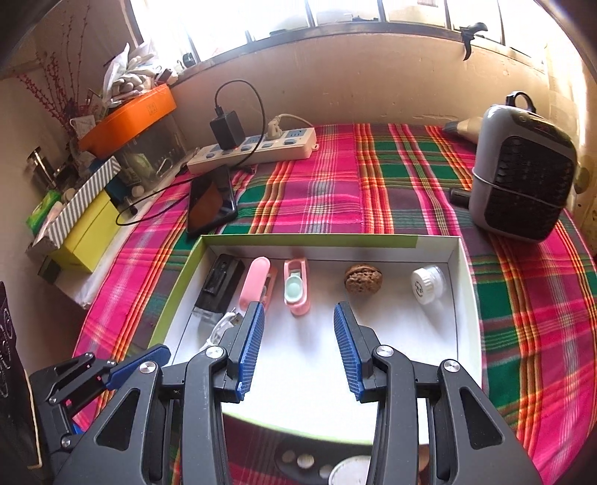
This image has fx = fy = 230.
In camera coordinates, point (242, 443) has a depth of 12.1 cm.
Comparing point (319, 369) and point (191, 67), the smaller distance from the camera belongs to point (319, 369).
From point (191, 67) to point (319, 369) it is 62.5 cm.
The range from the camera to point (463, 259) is 13.7 cm.
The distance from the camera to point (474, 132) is 25.7 cm.
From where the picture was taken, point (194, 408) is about 5.0 cm away.
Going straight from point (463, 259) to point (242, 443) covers 21.3 cm.
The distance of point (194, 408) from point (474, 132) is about 45.4 cm.
